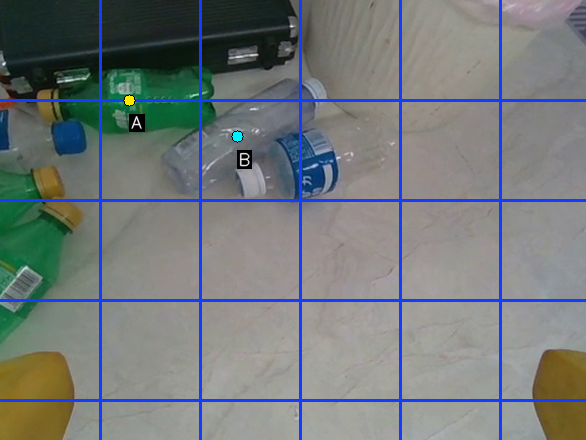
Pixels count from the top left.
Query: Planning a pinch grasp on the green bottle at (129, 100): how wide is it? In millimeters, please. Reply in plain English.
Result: Edge to edge, the green bottle at (129, 100) spans 59 millimeters.
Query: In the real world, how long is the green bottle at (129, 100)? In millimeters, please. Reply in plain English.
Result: From one end to the other, the green bottle at (129, 100) is roughly 160 millimeters.
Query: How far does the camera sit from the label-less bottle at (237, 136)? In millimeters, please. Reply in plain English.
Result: From where the picture was taken, the label-less bottle at (237, 136) is about 433 millimeters away.
